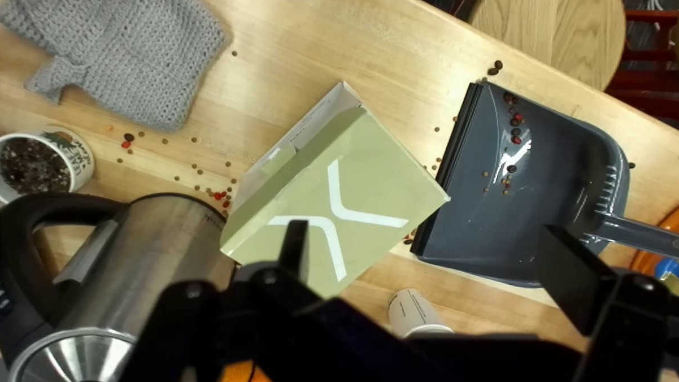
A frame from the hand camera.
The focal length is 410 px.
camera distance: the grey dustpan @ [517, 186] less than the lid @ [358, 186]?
no
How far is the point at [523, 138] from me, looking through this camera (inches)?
19.5 inches
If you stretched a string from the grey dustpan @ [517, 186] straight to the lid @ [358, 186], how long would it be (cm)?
28.7 centimetres
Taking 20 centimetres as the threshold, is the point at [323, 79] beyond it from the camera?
yes
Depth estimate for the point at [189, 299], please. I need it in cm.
10.1 centimetres
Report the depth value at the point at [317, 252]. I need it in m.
0.345 metres
